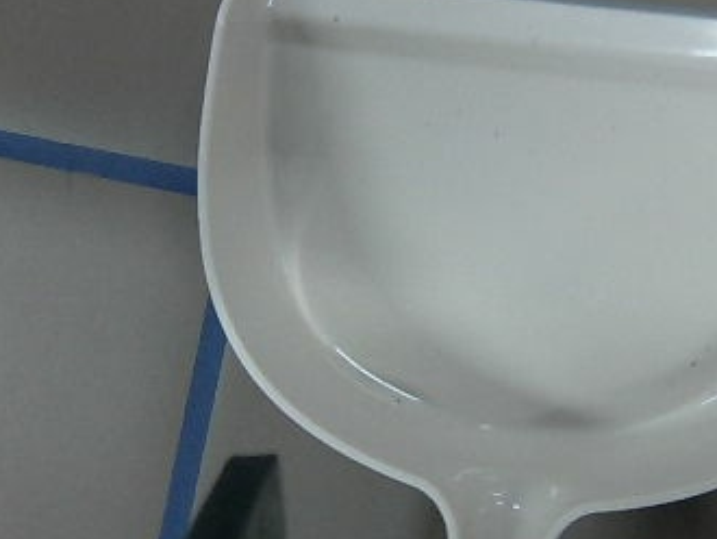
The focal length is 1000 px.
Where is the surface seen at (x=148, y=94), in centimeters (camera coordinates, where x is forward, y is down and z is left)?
(38.9, -6.6, 7.8)

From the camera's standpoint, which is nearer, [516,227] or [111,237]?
[516,227]

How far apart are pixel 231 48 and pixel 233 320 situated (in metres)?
0.093

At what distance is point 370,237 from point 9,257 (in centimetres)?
14.1

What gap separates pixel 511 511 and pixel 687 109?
14.7cm

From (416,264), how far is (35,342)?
14.7cm

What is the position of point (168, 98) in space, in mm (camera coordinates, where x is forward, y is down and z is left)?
(387, -64, 70)

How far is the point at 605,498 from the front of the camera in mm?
303

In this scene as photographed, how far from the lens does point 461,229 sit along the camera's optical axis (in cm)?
34.7

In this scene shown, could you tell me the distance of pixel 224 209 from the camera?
1.130 ft

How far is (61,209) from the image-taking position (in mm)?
394

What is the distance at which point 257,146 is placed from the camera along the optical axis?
1.166 ft

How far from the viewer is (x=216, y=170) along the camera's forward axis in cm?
34.5

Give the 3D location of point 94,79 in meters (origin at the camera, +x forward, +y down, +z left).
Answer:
(0.394, -0.072, 0.098)

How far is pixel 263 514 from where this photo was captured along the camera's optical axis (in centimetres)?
14.3

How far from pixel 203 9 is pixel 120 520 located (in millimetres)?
190

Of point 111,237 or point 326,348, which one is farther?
point 111,237

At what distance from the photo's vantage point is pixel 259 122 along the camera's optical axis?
35.6cm

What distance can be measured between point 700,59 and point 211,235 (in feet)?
0.570

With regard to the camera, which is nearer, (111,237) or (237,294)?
(237,294)

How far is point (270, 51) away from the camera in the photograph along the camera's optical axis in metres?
0.356
